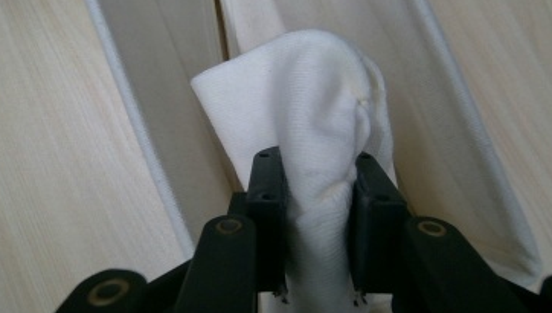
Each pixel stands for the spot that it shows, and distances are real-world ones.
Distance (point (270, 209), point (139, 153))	6 inches
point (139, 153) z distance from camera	8 inches
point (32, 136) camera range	8 inches
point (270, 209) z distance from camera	3 inches
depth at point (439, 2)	8 inches
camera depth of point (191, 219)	4 inches
